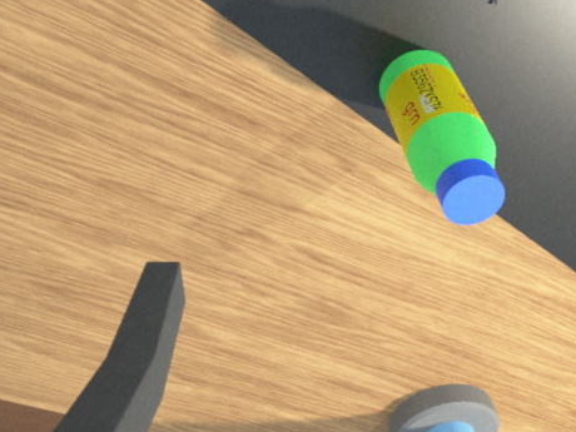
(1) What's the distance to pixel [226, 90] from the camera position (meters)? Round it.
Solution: approximately 0.44 meters
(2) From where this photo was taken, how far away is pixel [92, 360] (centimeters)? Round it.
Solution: approximately 57 centimeters
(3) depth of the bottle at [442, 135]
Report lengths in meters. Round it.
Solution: approximately 0.38 meters
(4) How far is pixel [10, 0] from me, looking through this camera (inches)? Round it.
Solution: approximately 15 inches
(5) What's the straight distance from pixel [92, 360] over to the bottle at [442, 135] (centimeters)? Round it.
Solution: approximately 31 centimeters
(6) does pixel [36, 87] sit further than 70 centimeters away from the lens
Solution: nope
